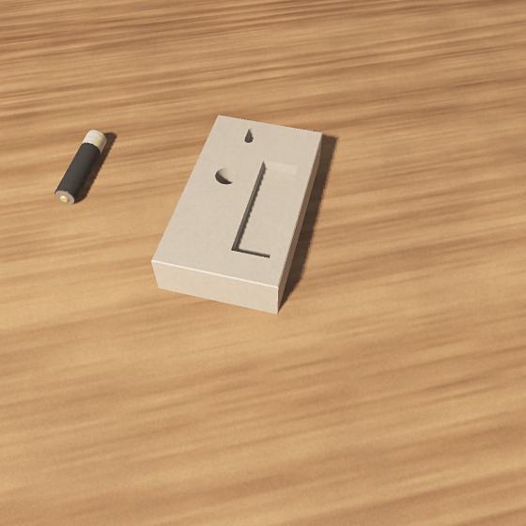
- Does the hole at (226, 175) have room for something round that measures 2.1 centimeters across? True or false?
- false
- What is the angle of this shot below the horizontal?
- roughly 54 degrees
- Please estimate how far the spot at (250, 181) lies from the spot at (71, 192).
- roughly 8.8 centimeters
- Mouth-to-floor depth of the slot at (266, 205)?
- roughly 0.5 centimeters
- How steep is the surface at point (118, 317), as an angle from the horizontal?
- roughly 0 degrees
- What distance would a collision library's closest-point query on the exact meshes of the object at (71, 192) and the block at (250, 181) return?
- roughly 5.6 centimeters
